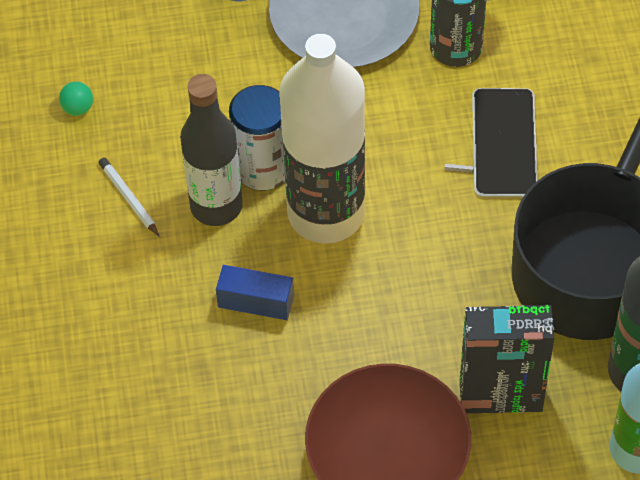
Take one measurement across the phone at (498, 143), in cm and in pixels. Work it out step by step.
True span ≈ 7.1 cm
Edge pixels: (473, 144), (535, 142)
Apparent span = √((535 − 473)² + (144 − 142)²) = 62 px
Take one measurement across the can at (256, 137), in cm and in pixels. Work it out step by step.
True span ≈ 5.0 cm
Edge pixels: (236, 139), (281, 136)
Apparent span = √((281 − 236)² + (139 − 136)²) = 45 px
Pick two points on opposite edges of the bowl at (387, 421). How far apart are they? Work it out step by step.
True span ≈ 16.8 cm
Edge pixels: (307, 421), (468, 421)
Apparent span = 468 − 307 = 161 px
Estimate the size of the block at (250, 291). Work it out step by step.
True span ≈ 8.2 cm
Edge pixels: (217, 285), (292, 299)
Apparent span = √((292 − 217)² + (299 − 285)²) = 76 px
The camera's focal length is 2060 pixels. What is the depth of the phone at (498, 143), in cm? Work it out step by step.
Distance from the camera = focal length × true span / apparent span = 2060 × 7.1 / 62 = 235.9 cm
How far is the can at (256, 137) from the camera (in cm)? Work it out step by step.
Distance from the camera = focal length × true span / apparent span = 2060 × 5.0 / 45 = 228.9 cm
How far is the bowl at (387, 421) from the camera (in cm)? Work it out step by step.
Distance from the camera = focal length × true span / apparent span = 2060 × 16.8 / 161 = 215.0 cm
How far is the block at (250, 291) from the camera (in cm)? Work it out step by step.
Distance from the camera = focal length × true span / apparent span = 2060 × 8.2 / 76 = 222.3 cm
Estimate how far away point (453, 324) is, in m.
2.242
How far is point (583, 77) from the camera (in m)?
2.408
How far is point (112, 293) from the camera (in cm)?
227.1
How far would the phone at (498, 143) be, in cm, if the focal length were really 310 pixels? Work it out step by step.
Distance from the camera = focal length × true span / apparent span = 310 × 7.1 / 62 = 35.5 cm
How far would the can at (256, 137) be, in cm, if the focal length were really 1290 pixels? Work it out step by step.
Distance from the camera = focal length × true span / apparent span = 1290 × 5.0 / 45 = 143.3 cm
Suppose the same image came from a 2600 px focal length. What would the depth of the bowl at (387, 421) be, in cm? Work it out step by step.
Distance from the camera = focal length × true span / apparent span = 2600 × 16.8 / 161 = 271.3 cm
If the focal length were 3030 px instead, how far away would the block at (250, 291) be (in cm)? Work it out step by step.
Distance from the camera = focal length × true span / apparent span = 3030 × 8.2 / 76 = 326.9 cm
